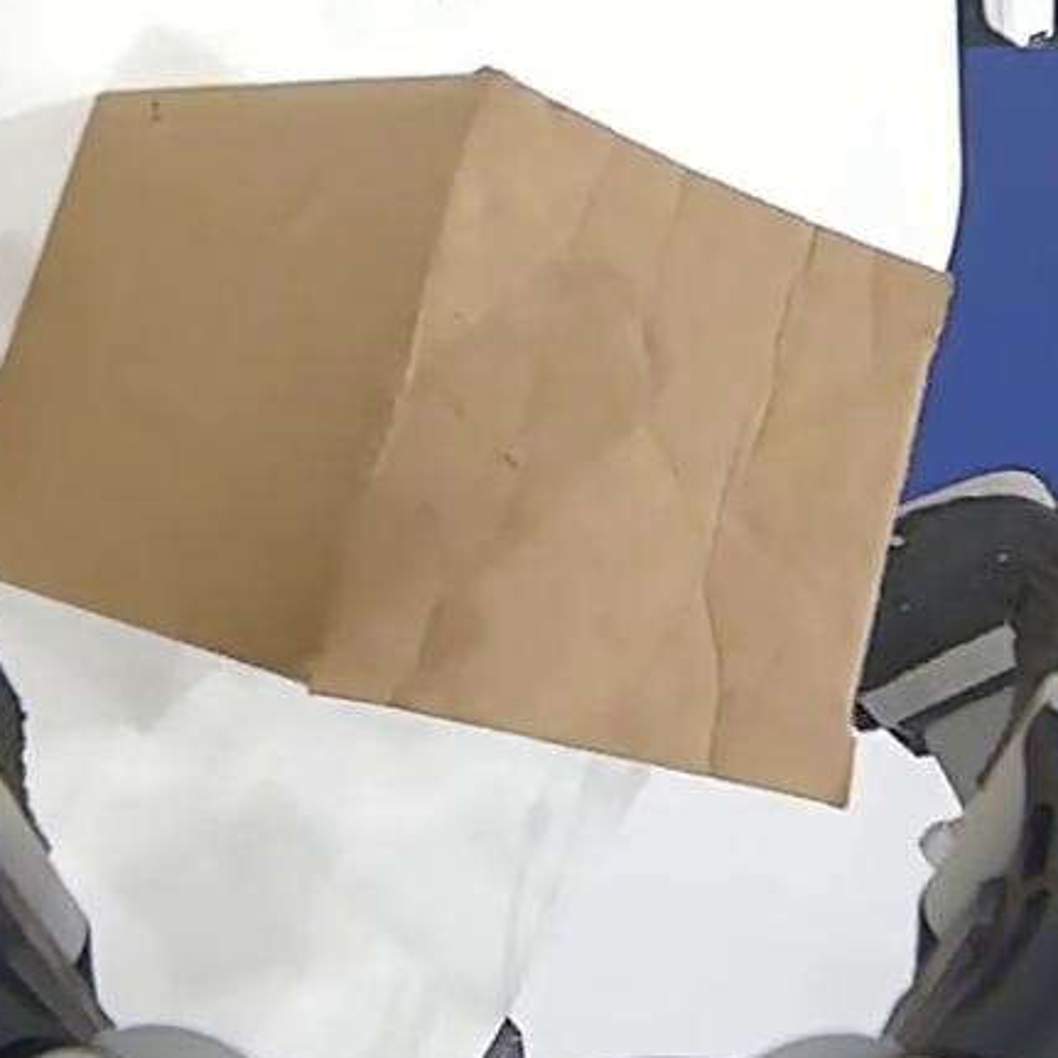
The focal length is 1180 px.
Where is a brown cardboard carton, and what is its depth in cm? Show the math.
Position in the image: (435, 425)
Edge pixels: (343, 699), (478, 73)
Size in the image = sqrt((478 - 343)^2 + (699 - 73)^2) = 640 px
Physical size: about 7.8 cm
Distance = focal length * physical size / size in the image = 1180 * 7.8 / 640 = 14.4 cm
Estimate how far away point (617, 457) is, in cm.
16.0
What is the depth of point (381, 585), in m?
0.142
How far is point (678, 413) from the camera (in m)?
0.164
